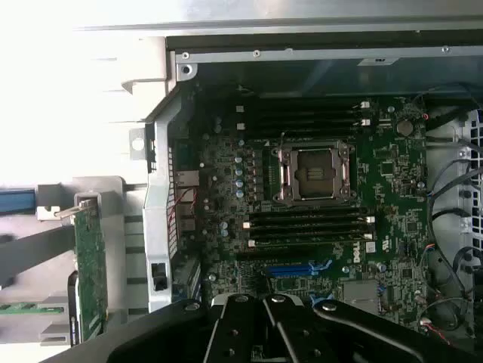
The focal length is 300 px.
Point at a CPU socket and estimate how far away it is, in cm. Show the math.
Position in the image: (314, 168)
Endpoints: (280, 173), (349, 173)
Apparent size = 349 - 280 = 69 px
Real size ≈ 8.4 cm
Depth = focal length · real size / apparent size = 300 · 8.4 / 69 = 36.5 cm
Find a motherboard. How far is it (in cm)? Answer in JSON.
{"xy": [300, 198], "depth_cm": 35.8}
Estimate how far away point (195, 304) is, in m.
0.103
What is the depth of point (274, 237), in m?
0.355
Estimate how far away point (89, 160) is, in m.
0.373
